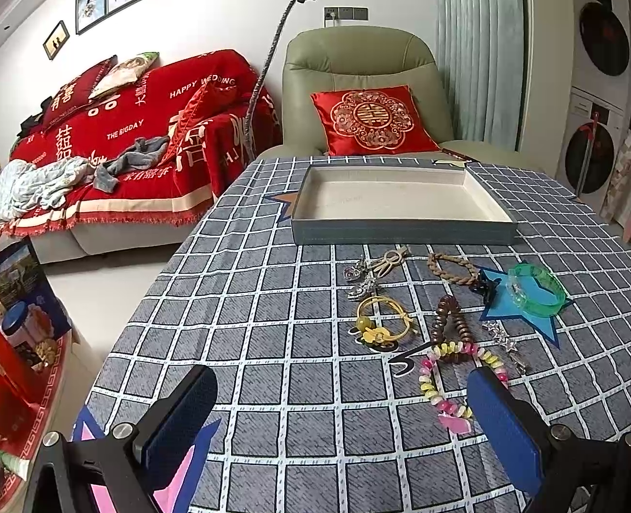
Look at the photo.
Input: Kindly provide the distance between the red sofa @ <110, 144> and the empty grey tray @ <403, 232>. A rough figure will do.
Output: 194 centimetres
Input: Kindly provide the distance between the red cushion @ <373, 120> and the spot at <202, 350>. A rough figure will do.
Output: 102 centimetres
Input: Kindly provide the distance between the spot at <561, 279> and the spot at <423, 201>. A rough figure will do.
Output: 24 centimetres
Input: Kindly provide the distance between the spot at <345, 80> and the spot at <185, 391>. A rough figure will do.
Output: 139 centimetres
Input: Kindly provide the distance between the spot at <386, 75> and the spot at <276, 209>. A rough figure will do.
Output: 111 centimetres
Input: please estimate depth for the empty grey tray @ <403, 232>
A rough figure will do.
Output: 34 centimetres
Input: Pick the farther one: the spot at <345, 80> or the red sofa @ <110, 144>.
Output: the red sofa @ <110, 144>
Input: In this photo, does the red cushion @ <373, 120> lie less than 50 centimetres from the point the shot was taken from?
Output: no
